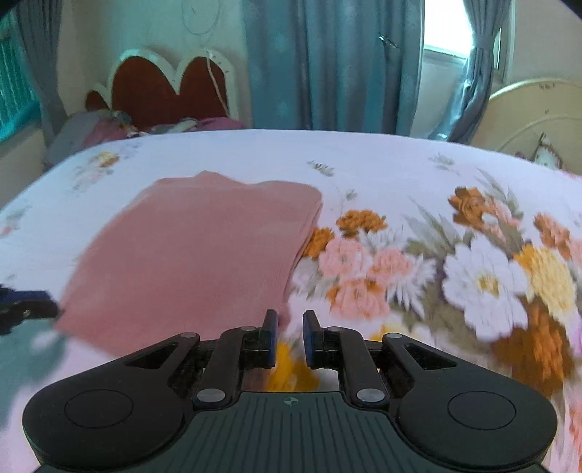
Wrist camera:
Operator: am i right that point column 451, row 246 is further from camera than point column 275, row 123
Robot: no
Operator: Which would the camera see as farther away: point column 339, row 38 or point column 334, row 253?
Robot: point column 339, row 38
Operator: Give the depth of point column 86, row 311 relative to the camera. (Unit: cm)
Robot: ~18.8 cm
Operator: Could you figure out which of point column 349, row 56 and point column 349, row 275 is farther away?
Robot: point column 349, row 56
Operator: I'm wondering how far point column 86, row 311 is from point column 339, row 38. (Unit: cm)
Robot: ~128.4 cm
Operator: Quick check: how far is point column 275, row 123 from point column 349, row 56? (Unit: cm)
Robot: ~49.6 cm
